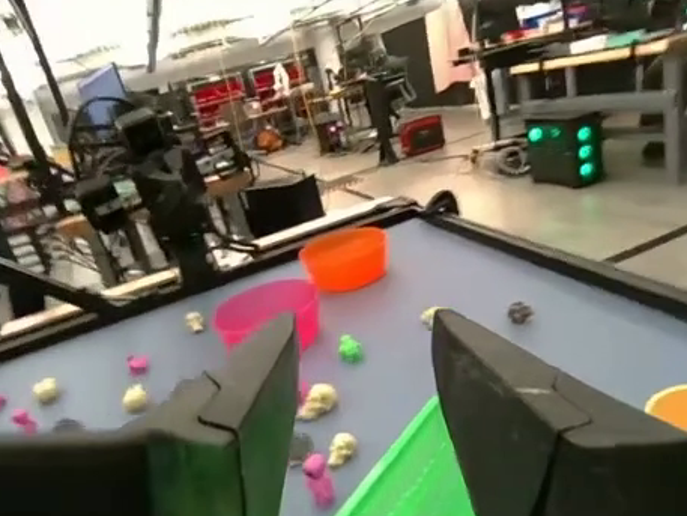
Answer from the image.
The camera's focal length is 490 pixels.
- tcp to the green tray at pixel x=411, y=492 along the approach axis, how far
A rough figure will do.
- Around 10 cm
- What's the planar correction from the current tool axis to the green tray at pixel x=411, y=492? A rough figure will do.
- Right 4 cm, then down 15 cm
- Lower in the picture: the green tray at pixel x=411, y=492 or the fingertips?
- The green tray at pixel x=411, y=492
